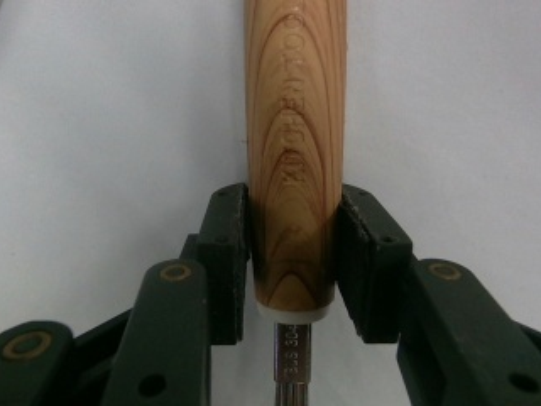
Measured from the camera, the thin metal shaft near [291, 376] is 8.9 cm away.
Relative to the camera, the wooden handle near [295, 144] sits at a depth of 7.4 cm.
The surface at [516, 362] has a depth from the camera of 4.9 cm.
The camera is separated from the surface at [153, 215] by 10.7 cm.
The surface at [166, 80] lies at roughly 9.7 cm from the camera.
Of the surface at [328, 202] and the surface at [359, 371], the one farther from the camera is the surface at [359, 371].
From the lens, the surface at [174, 203] is about 10.6 cm away.
